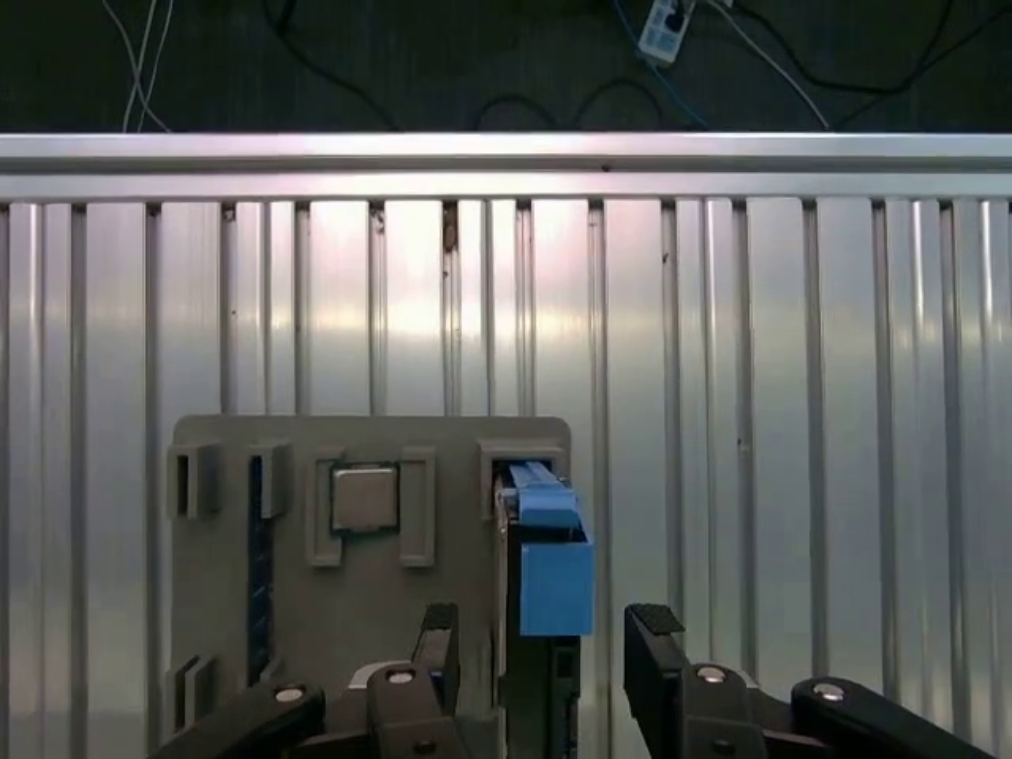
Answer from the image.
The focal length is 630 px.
For a two-finger grasp, how wide is the small silver chip at 366,498 (centimeters)? Reply in plain English.
=> It measures about 3.2 cm.
